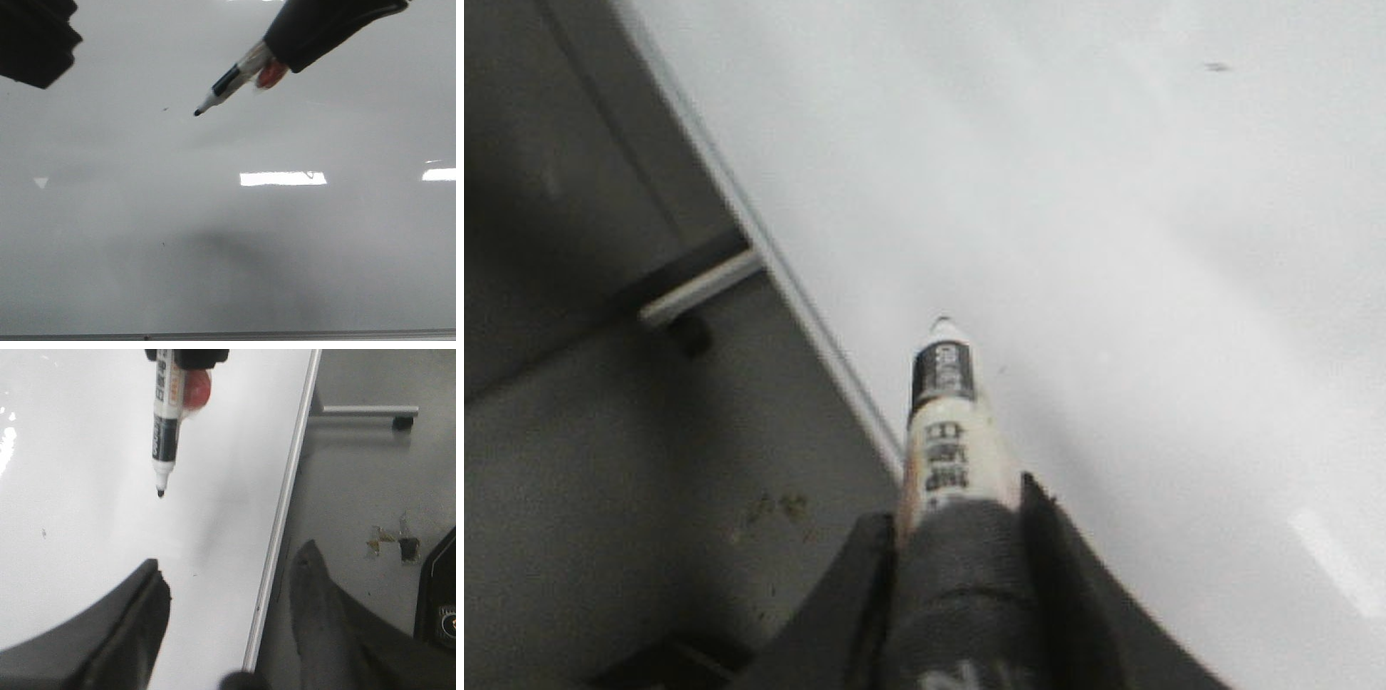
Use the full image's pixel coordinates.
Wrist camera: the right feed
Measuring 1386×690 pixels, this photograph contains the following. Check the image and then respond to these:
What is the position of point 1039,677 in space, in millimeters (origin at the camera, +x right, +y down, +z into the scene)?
(10, 29, 74)

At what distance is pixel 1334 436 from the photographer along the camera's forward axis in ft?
0.870

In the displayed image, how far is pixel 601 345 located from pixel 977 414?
4.071 feet

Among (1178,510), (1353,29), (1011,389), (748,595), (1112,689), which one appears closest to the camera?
(1112,689)

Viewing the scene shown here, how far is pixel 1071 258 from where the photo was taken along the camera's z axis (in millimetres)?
334

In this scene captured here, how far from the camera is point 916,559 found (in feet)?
0.317

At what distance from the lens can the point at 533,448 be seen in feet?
4.093

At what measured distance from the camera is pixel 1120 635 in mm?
78

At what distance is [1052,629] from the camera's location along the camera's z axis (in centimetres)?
8.3

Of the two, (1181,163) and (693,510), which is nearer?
(1181,163)

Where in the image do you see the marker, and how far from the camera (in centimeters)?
(946, 417), 14.7 centimeters

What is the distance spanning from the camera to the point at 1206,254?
288 millimetres

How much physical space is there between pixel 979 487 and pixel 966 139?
266mm

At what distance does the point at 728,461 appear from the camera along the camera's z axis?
47.77 inches

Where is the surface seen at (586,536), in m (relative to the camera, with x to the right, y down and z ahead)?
(-0.463, 0.262, 1.190)

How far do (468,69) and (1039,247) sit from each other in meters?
0.735

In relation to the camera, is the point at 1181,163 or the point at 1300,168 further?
the point at 1181,163

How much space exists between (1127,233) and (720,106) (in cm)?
30.2
